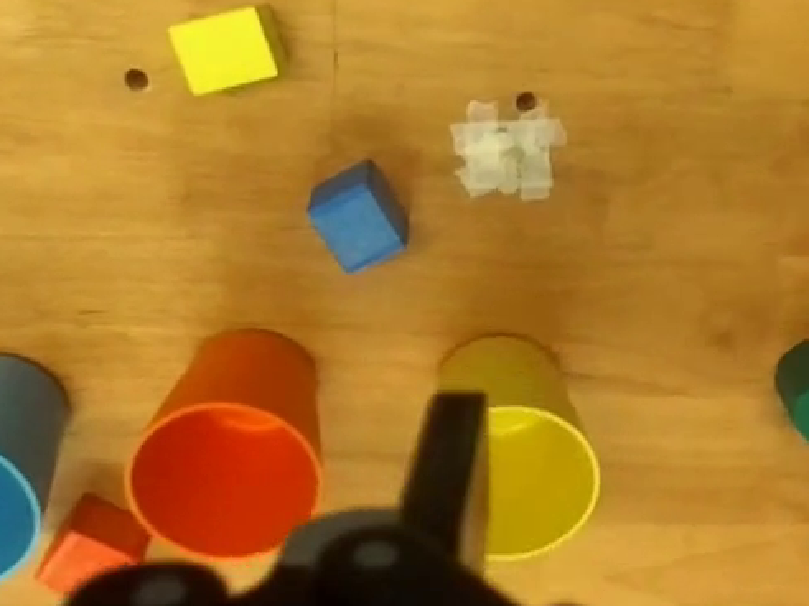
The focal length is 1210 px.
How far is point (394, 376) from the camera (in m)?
0.568
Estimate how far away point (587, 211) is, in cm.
54.0
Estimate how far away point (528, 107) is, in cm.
51.5
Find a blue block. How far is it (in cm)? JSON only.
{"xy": [360, 221], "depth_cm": 49.9}
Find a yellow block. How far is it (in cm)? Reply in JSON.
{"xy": [228, 48], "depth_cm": 46.5}
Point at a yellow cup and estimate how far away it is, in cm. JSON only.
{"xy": [546, 470], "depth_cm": 54.5}
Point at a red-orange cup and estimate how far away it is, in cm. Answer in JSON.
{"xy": [228, 476], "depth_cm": 53.6}
